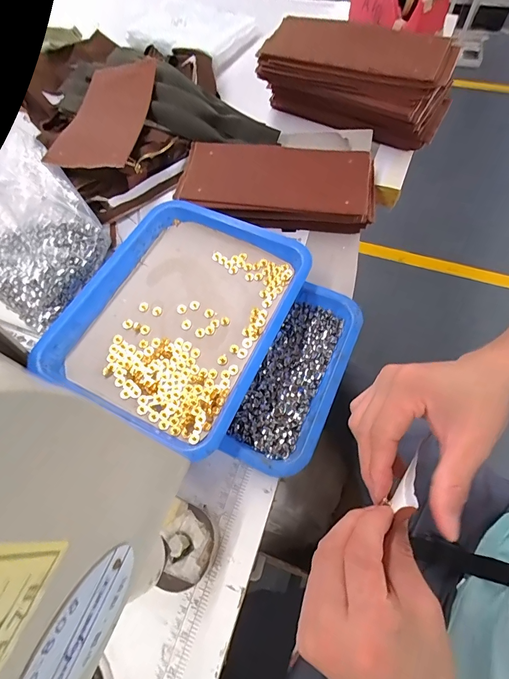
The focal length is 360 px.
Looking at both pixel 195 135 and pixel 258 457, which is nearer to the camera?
pixel 258 457

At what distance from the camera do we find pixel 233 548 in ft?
1.13

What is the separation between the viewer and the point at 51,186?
0.46 metres

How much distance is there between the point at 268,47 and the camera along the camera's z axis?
0.54 meters

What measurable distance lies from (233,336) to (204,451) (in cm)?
13.3

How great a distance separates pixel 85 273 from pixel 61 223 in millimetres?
75

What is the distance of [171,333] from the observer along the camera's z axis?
41.1 cm

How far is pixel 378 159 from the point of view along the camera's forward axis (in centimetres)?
58.3

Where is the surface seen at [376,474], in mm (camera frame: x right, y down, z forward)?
(86, 95, 252)

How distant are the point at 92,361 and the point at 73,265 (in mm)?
136

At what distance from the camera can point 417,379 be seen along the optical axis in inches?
9.70

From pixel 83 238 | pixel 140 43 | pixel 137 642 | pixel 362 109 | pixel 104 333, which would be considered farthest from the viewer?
pixel 140 43

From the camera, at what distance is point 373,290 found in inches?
58.00

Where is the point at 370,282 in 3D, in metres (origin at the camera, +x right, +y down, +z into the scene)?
(0.469, -0.229, 1.445)

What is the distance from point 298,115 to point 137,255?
0.38m

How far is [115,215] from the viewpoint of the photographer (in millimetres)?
523

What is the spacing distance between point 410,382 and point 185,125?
1.673ft

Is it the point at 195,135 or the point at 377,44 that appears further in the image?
the point at 195,135

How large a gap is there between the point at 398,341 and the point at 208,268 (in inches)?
53.32

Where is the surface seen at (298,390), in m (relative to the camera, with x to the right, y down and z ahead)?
(0.050, 0.058, 0.407)

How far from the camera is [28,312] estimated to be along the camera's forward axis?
441 millimetres

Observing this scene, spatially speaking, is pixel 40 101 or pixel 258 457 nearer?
pixel 258 457

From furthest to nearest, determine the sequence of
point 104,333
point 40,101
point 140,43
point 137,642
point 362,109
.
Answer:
point 140,43
point 40,101
point 362,109
point 104,333
point 137,642
